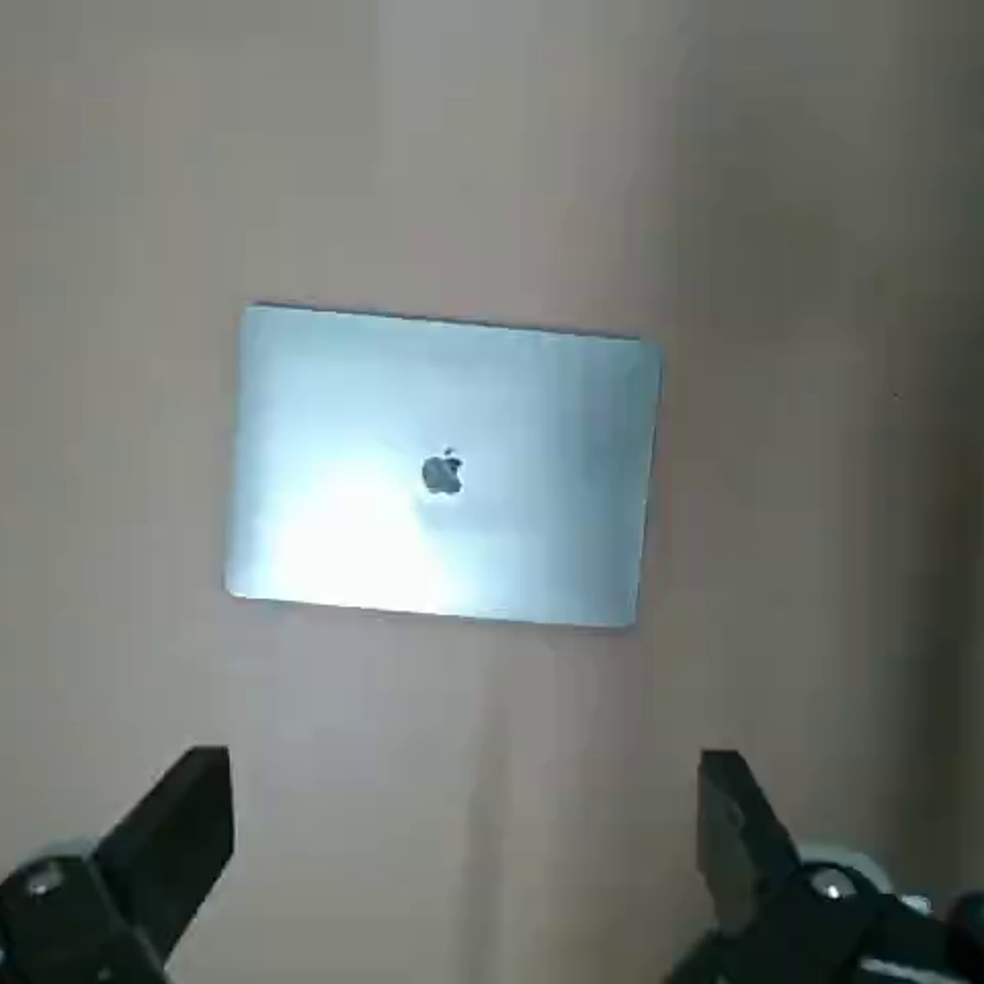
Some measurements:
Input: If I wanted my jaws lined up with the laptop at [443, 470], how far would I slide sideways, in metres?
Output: left: 0.049 metres
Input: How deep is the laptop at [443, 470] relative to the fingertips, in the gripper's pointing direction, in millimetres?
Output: about 437 millimetres
